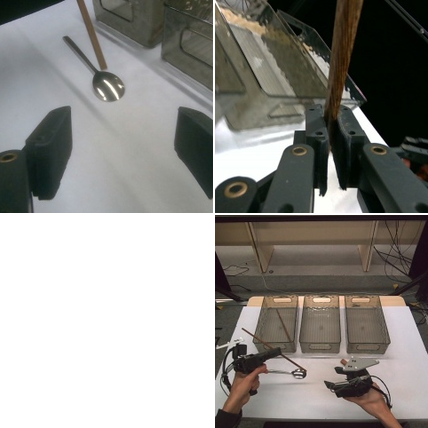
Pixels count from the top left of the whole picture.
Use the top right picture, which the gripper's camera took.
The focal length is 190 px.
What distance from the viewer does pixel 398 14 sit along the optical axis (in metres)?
1.148

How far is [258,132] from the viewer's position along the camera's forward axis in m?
0.266

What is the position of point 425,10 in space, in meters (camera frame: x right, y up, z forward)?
(0.576, 0.533, 1.092)

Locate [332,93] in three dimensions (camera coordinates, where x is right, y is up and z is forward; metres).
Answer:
(0.005, 0.006, 0.086)

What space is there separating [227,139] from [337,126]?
7.10 inches

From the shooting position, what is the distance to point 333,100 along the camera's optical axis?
0.089 metres

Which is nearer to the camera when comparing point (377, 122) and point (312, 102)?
point (312, 102)

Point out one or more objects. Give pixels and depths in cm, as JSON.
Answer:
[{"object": "long brown chopstick", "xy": [342, 53], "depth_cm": 7.3}]

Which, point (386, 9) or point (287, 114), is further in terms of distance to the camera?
point (386, 9)

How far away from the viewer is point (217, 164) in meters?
0.196

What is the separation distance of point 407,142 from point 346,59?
263 millimetres

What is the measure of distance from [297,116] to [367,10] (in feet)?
3.789

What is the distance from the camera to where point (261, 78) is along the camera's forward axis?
0.349 meters

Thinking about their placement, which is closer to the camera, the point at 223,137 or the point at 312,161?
the point at 312,161

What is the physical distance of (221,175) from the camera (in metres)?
0.193

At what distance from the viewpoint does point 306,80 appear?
36.2 cm

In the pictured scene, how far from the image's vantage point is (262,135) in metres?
0.268

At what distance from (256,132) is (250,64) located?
0.152m
